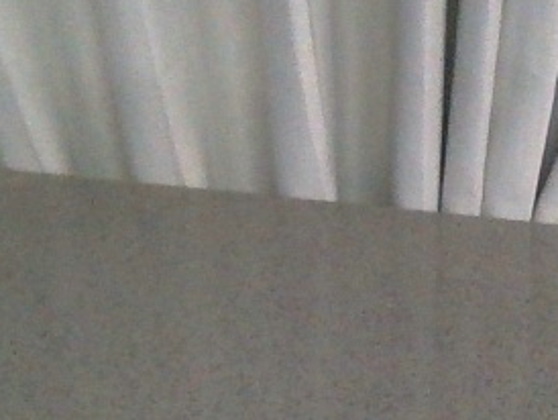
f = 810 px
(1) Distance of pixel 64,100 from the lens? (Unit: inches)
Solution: 30.0 in
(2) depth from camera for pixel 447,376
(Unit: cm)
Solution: 47.2 cm
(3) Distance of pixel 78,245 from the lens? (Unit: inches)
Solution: 25.6 in
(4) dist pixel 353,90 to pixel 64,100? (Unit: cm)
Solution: 27.3 cm
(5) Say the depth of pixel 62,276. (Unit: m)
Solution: 0.609 m
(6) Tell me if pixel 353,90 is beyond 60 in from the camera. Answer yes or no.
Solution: no
